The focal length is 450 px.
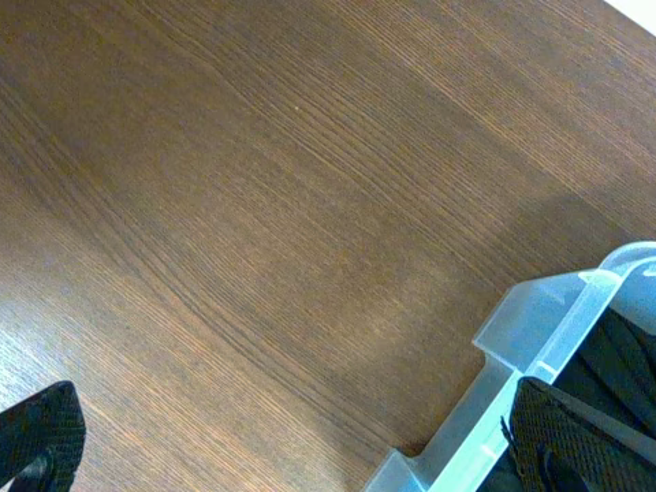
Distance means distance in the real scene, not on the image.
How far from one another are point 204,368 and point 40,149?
0.739 feet

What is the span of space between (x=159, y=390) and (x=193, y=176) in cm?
17.3

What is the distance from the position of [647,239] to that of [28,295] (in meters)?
0.502

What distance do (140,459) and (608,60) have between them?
0.500m

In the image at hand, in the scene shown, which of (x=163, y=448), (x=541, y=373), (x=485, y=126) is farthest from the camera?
(x=485, y=126)

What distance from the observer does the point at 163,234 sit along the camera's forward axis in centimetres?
35.1

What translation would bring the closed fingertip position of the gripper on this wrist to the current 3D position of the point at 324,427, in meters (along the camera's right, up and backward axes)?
(0.004, -0.108, -0.252)

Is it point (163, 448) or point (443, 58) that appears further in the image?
point (443, 58)

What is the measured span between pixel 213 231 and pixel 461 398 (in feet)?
0.775

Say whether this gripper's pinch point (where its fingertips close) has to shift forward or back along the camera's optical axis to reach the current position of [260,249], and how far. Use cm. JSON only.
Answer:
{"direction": "forward", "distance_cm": 25.9}

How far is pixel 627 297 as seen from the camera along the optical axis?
307mm

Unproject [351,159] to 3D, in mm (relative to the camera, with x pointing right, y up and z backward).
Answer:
(19, 71, -363)

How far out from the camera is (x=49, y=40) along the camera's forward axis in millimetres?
358

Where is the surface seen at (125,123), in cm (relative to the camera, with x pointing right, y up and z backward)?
(-16.8, 10.1, -35.6)

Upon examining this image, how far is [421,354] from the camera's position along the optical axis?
0.355 metres

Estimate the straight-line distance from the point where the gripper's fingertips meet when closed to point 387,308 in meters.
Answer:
0.267

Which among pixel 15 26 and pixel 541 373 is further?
pixel 15 26

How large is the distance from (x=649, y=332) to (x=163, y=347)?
0.366 meters

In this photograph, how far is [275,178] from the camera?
0.359 meters

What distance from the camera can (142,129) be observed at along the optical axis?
0.356 metres

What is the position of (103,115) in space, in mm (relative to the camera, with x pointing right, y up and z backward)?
(-186, 108, -355)

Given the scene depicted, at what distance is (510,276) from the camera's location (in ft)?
1.191

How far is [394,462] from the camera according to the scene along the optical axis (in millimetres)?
342

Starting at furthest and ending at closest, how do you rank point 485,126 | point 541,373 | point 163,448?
1. point 485,126
2. point 163,448
3. point 541,373

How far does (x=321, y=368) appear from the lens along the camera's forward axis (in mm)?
350

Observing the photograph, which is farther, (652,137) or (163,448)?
(652,137)

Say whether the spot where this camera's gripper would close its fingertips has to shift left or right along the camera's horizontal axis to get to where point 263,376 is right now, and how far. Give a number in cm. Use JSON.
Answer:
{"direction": "left", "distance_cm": 4.5}
